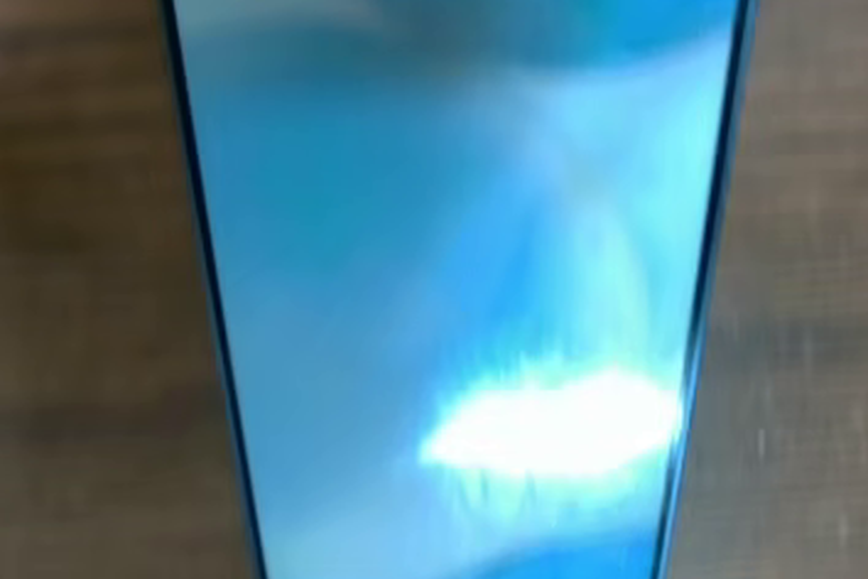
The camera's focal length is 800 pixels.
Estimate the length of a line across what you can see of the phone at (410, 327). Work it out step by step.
Physical size ~ 7.9 cm
Edges: (217, 327), (702, 327)
Size in the image = 702 - 217 = 485 px
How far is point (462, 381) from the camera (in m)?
0.133
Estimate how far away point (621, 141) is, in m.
0.114
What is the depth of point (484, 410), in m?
0.136
